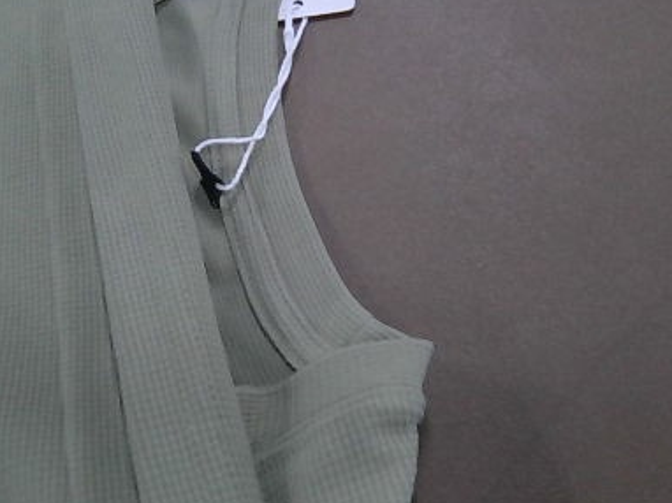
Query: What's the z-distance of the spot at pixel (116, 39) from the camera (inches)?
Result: approx. 11.2 inches
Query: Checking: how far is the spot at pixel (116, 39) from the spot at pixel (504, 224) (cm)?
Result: approx. 14.8 centimeters
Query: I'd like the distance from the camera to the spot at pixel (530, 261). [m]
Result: approx. 0.241 meters
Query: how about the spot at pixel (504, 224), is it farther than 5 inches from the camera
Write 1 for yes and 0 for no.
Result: 1
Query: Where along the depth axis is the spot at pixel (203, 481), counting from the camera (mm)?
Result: approx. 188 millimeters
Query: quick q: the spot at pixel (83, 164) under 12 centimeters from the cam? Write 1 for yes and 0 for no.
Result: 0
